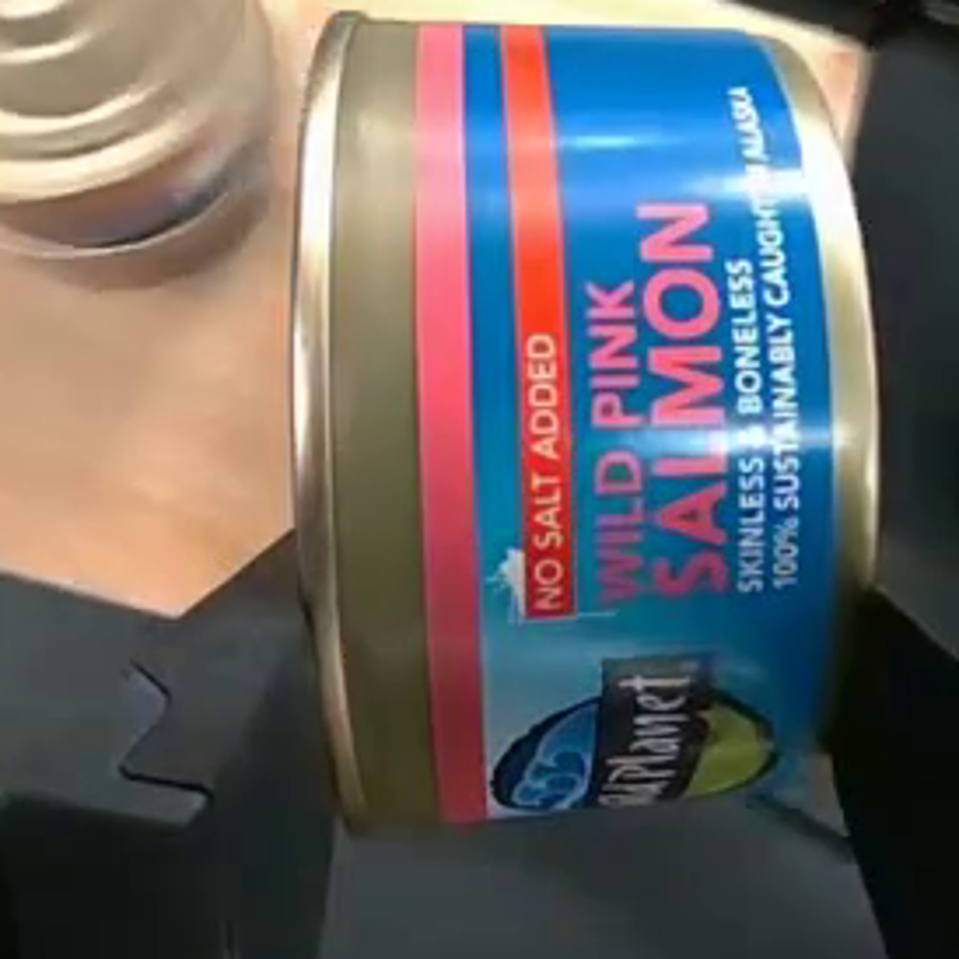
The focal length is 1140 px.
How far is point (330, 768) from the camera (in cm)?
6.2
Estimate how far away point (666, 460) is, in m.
0.08
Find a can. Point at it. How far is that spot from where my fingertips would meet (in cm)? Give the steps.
Where the fingertips would meet: at (599, 572), depth: about 10.9 cm
Can: at (586, 358), depth: about 8.2 cm
Forward = object depth - fingertip depth = 8.2 - 10.9 = -2.7 cm
Right of the fingertips: about -0.3 cm
Down from the fingertips: about -2.0 cm
Distance = sqrt(forward^2 + right^2 + down^2) = sqrt((-2.7)^2 + (-0.3)^2 + (-2.0)^2) = 3.4 cm
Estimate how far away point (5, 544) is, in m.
0.27
